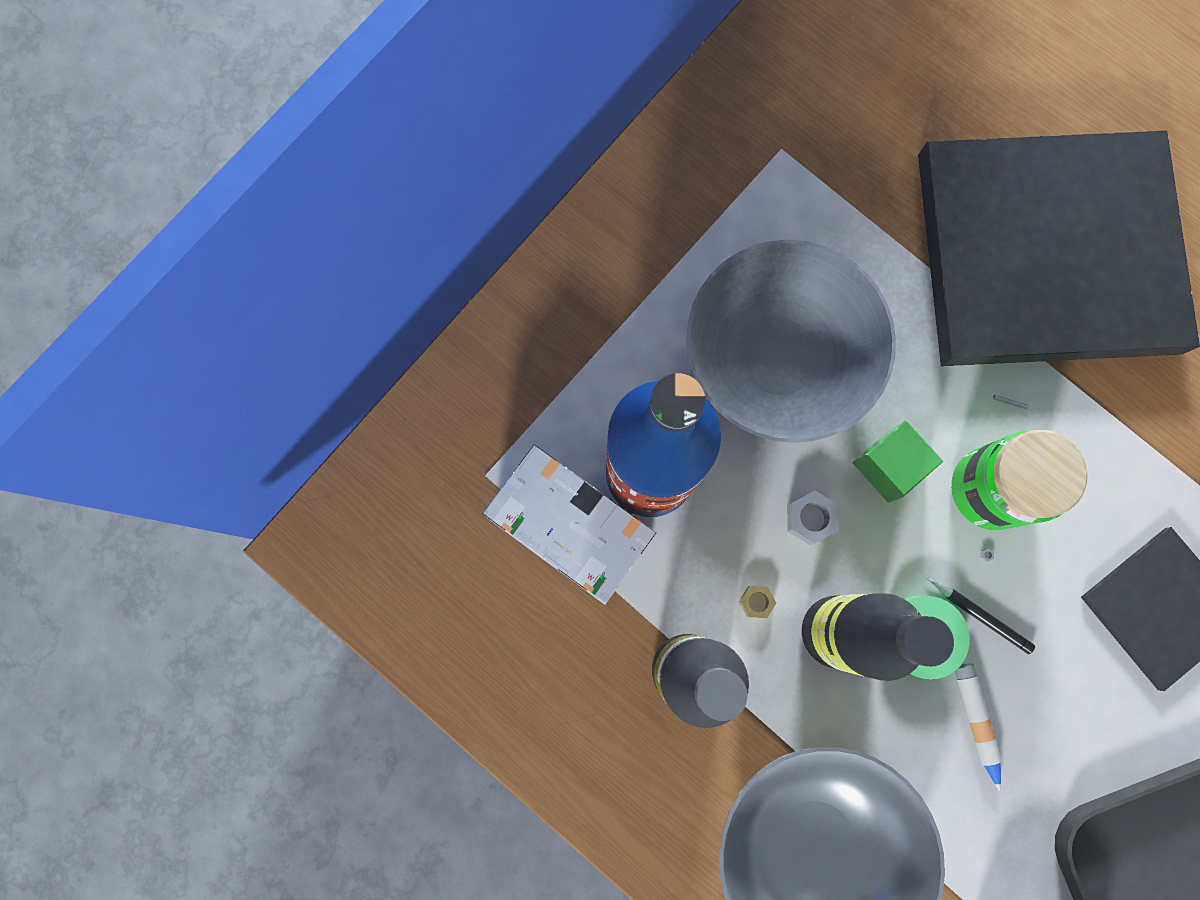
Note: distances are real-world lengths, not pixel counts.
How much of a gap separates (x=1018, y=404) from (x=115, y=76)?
1639 millimetres

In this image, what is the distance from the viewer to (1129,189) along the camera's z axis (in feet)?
2.795

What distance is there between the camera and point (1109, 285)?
838mm

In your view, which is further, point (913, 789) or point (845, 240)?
point (845, 240)

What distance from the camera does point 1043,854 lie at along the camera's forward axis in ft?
2.595

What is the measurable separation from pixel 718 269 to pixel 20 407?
51.2 cm

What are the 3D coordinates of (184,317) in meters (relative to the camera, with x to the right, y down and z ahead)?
(-0.251, -0.080, 0.592)

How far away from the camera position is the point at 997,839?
793mm

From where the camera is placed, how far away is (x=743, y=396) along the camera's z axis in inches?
33.16

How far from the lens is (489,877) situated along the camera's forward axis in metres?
1.528

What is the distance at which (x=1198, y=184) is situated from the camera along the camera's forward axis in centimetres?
88.4

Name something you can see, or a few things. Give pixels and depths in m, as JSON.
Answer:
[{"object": "jar", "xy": [1019, 480], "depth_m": 0.736}, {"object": "tile", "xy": [1154, 607], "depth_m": 0.813}]

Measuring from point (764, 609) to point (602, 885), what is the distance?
0.906 meters

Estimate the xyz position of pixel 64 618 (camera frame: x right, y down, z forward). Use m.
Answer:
(-0.869, 0.274, 1.591)

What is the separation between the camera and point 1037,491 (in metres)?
0.734

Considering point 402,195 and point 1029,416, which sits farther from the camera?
point 1029,416

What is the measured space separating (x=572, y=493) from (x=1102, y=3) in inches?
26.86
